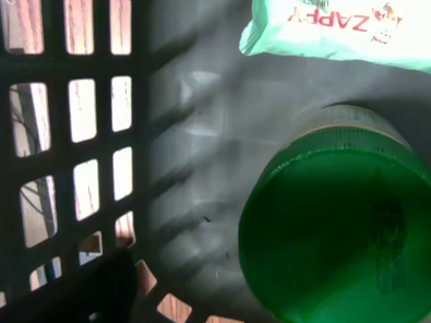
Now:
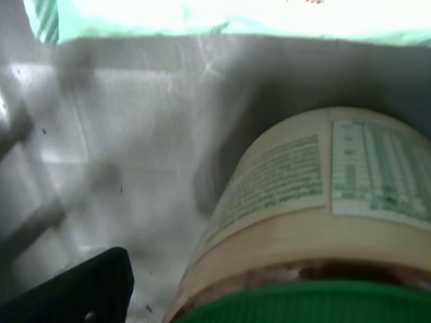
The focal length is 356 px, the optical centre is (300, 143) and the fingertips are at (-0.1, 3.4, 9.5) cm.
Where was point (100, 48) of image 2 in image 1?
[251, 66]
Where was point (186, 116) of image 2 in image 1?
[288, 110]
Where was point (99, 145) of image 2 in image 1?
[231, 126]
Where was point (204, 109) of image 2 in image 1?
[300, 107]
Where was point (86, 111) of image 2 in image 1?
[229, 103]
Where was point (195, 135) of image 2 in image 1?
[290, 123]
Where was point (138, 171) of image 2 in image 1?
[250, 144]
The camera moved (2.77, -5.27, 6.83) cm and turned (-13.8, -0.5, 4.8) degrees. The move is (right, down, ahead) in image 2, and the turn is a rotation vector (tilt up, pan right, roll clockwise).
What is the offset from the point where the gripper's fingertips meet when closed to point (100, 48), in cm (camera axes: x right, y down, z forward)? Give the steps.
Same point in image 1: (251, 66)
Lens distortion: small
With the camera's turn undone = (251, 66) rotated by (13.8, 0.5, -4.8) degrees = (240, -26)
Shift in x = 240 - 100 = 140 px
Pixels from centre = 240 - 300 = -60 px
Depth = (focal length * move right - pixels from centre * move ahead) / shift = (356 * 2.77 - (-60) * 6.83) / 140 = (986.12 - (-409.8)) / 140 = 1395.92 / 140 = 10.0 cm
Right of the camera = (x - centre x) * depth / focal length = (100 - 300) * 10.0 / 356 = -5.6 cm
Down from the camera = (y - centre y) * depth / focal length = (48 - 143) * 10.0 / 356 = -2.7 cm
Offset = (right, down, depth) - fingertips = (-5.6, -2.7, 10.0) - (-0.1, 3.4, 9.5) = (-5.5, -6.1, 0.5) cm
Would the fingertips close on that exact spot? no
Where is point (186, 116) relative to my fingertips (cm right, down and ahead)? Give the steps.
Same point in image 1: (288, 110)
Lens distortion: small
With the camera's turn undone = (288, 110) rotated by (13.8, 0.5, -4.8) degrees = (284, 21)
Shift in x = 284 - 186 = 98 px
Pixels from centre = 284 - 300 = -16 px
Depth = (focal length * move right - pixels from centre * move ahead) / shift = (356 * 2.77 - (-16) * 6.83) / 98 = (986.12 - (-109.28)) / 98 = 1095.4 / 98 = 11.2 cm
Right of the camera = (x - centre x) * depth / focal length = (186 - 300) * 11.2 / 356 = -3.6 cm
Down from the camera = (y - centre y) * depth / focal length = (116 - 143) * 11.2 / 356 = -0.8 cm
Offset = (right, down, depth) - fingertips = (-3.6, -0.8, 11.2) - (-0.1, 3.4, 9.5) = (-3.5, -4.2, 1.7) cm
Would the fingertips close on that exact spot? no
